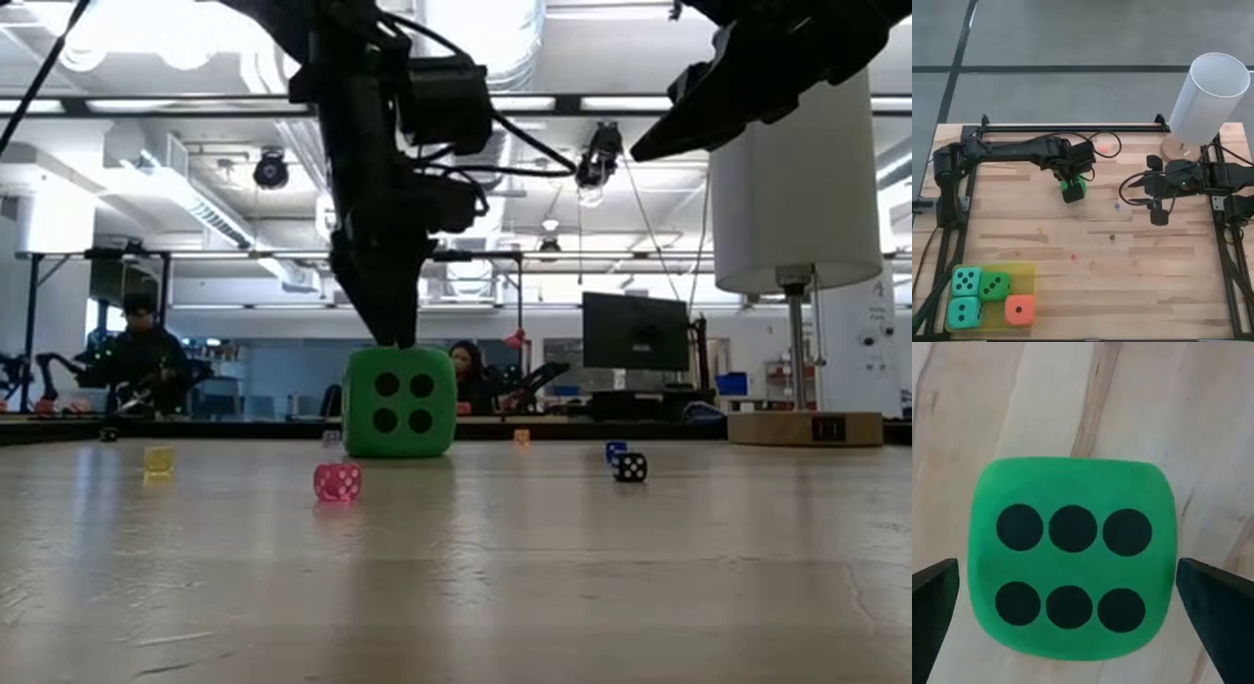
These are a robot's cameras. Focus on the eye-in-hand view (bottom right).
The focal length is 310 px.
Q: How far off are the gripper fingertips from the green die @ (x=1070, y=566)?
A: 1 mm
